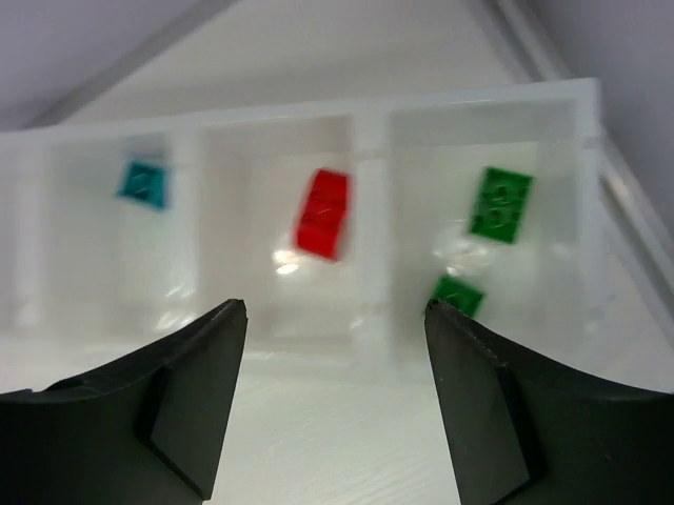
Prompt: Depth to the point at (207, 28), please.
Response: 36.3 cm

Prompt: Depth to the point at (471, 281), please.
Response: 29.7 cm

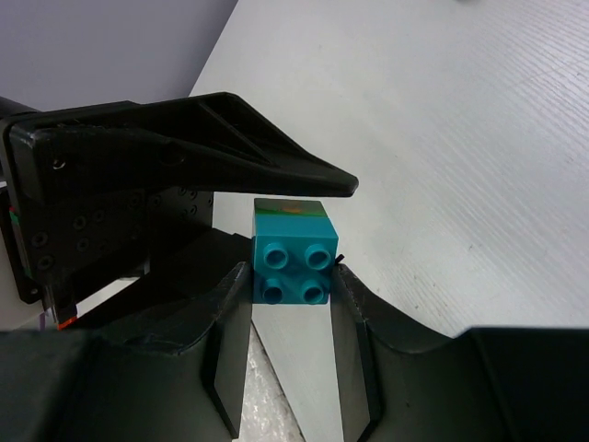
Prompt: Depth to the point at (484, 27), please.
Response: 29.2 cm

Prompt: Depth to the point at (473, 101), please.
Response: 29.3 cm

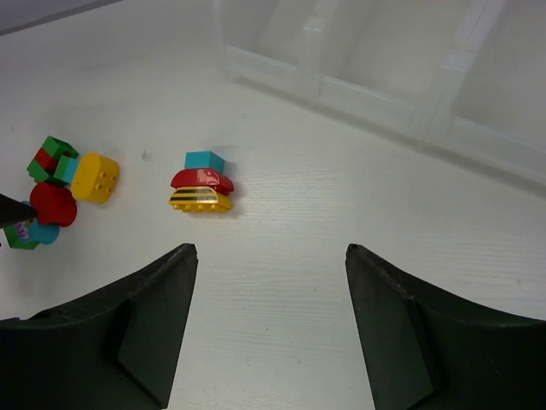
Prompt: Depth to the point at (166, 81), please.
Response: 45.0 cm

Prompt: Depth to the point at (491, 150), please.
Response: 26.7 cm

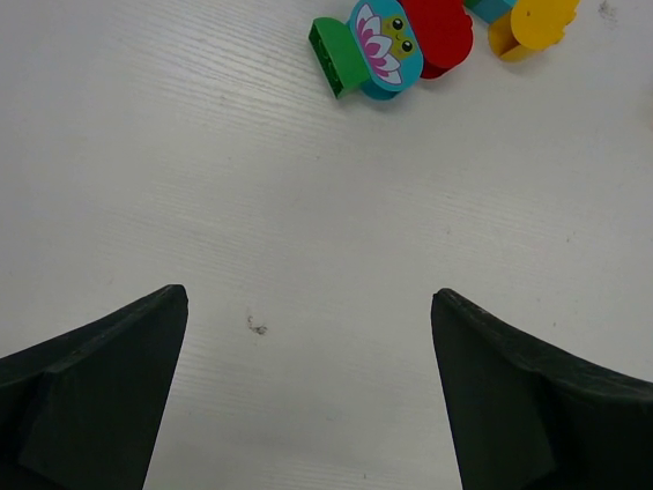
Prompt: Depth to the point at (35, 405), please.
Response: 7.2 cm

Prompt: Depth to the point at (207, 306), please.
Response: 31.8 cm

